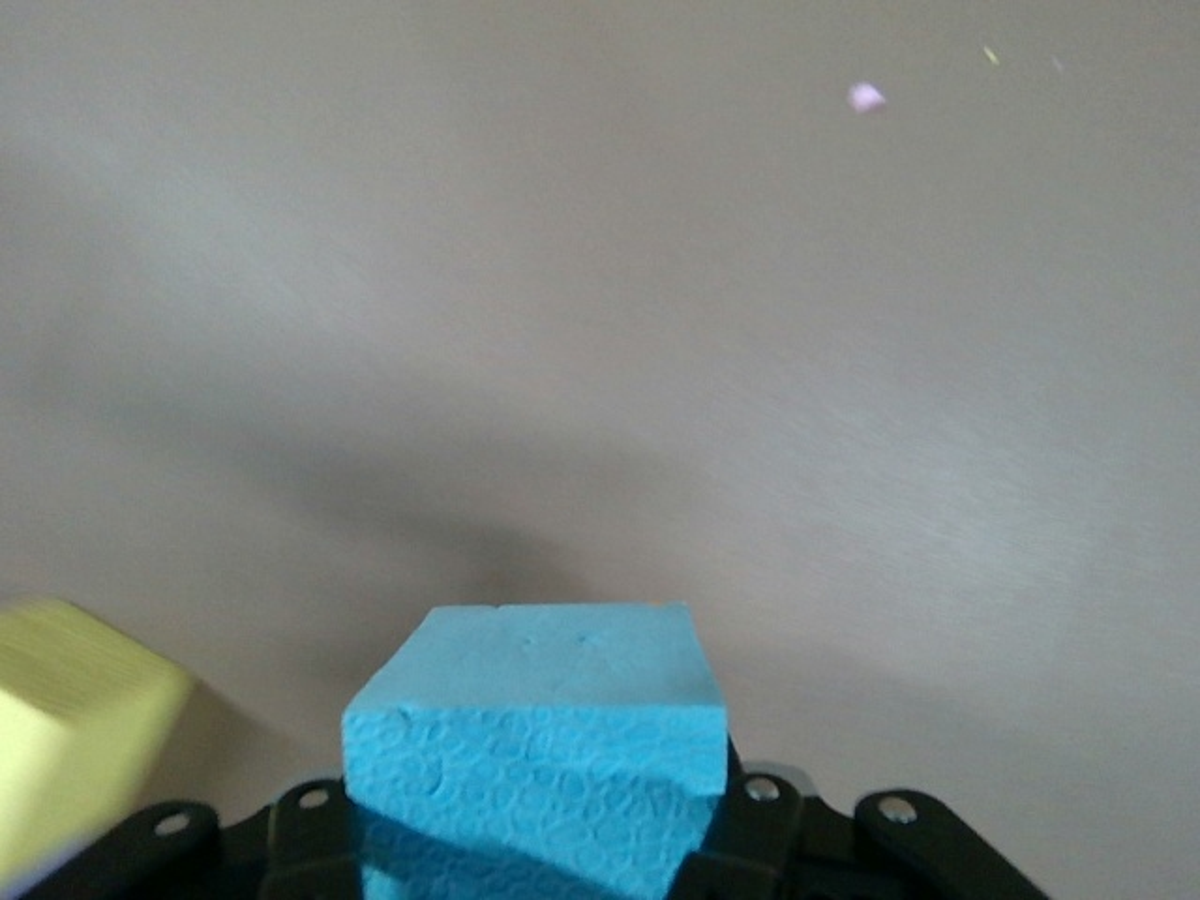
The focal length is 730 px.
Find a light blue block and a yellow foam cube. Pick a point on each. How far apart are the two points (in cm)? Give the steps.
Light blue block: at (548, 735), depth ≈ 11.2 cm
Yellow foam cube: at (89, 702), depth ≈ 23.6 cm
Gap across the image ≈ 16.5 cm
Depth gap = 23.6 - 11.2 = 12.4 cm
Straight-line distance = √(gap across the image² + depth gap²) = √(16.5² + 12.4²) = 20.6 cm
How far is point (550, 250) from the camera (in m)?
0.264
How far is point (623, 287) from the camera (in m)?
0.262
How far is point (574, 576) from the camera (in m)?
0.261
